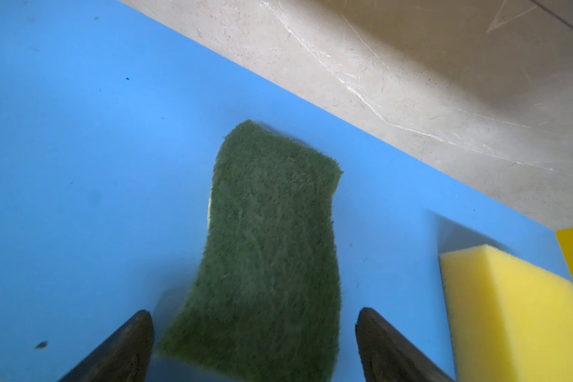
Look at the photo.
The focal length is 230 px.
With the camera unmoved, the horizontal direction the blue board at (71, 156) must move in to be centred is right.
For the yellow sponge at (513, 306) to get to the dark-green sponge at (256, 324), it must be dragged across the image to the left.
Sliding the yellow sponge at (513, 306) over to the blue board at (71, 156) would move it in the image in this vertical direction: up.
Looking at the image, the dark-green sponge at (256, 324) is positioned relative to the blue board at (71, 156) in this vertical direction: down.
